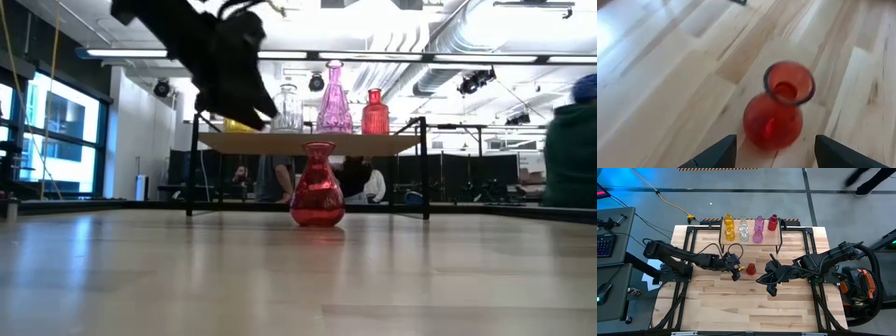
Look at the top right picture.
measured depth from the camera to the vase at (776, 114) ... 18.3cm
